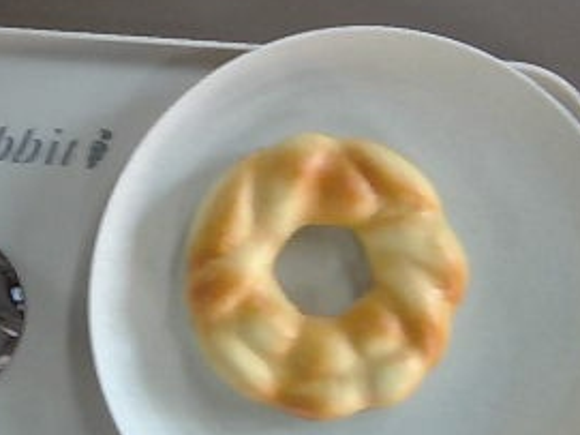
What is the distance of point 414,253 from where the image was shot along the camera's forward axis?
14.32 inches

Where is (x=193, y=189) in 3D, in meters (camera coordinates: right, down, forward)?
(-0.038, -0.011, 0.388)

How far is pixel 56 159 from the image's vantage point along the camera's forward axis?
391 millimetres

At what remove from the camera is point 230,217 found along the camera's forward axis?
1.194ft

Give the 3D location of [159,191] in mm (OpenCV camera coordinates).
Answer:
(-50, -10, 382)

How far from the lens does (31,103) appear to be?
0.390m

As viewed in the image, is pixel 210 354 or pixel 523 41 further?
pixel 523 41

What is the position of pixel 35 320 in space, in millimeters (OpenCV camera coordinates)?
(-101, 41, 390)

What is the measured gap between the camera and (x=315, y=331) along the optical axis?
1.206 ft

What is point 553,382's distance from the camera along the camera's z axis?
0.386 m

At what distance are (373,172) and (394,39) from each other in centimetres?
5.1

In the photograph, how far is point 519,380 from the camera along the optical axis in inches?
15.34

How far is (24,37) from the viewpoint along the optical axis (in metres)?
0.385

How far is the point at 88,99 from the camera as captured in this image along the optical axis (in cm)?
39.2

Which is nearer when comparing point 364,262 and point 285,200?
point 285,200

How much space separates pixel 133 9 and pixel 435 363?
180mm

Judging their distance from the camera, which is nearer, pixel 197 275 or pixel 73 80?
pixel 197 275

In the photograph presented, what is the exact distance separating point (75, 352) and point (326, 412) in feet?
0.332

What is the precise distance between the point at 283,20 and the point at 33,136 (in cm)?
11.2

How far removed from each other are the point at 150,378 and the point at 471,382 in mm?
121

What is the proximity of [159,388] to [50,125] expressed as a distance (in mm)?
112
